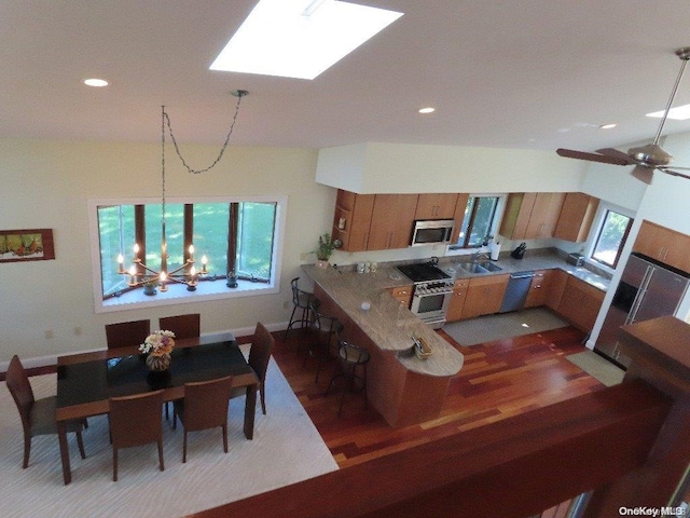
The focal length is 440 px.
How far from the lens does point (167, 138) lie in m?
4.43

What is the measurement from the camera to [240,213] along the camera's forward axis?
557 centimetres

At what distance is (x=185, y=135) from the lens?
411cm

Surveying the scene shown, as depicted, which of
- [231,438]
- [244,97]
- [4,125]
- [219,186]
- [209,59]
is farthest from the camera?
[219,186]

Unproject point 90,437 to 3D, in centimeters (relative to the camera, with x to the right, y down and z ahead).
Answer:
(-235, 164, 405)

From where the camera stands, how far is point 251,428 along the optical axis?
4.16m

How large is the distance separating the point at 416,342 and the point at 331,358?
166cm

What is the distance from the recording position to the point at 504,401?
509 centimetres

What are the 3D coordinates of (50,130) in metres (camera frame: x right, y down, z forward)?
(-2.46, -1.07, 3.67)

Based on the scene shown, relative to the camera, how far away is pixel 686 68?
277 centimetres

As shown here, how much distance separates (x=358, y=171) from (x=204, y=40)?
10.4 ft

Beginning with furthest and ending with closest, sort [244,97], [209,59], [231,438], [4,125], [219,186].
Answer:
[219,186], [231,438], [4,125], [244,97], [209,59]

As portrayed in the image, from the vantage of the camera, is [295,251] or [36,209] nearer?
[36,209]

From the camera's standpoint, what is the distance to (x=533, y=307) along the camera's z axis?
7.47 metres

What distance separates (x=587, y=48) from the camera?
228 cm

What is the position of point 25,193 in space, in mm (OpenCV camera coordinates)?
(-3086, -630, 4246)

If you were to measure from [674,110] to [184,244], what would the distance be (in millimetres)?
5467

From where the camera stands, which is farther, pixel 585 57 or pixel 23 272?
pixel 23 272

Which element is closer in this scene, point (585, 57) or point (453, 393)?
point (585, 57)

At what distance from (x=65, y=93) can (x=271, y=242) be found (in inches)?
136

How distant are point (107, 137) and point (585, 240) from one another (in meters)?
7.05

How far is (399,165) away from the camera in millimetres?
5113

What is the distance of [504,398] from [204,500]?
3413 millimetres
